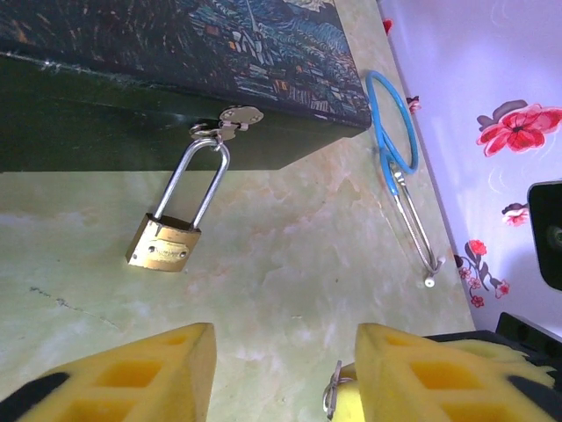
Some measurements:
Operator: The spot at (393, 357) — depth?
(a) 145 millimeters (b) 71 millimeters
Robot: b
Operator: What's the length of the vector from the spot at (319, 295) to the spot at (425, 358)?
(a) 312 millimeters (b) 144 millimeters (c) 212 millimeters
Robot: c
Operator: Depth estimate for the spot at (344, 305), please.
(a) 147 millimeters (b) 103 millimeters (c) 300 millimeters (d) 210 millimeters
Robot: c
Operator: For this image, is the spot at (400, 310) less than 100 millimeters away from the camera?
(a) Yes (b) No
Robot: b
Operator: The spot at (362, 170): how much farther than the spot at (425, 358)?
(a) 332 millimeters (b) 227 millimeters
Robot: a
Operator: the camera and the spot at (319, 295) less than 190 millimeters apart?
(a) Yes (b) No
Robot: b
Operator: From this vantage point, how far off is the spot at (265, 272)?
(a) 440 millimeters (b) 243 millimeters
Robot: b
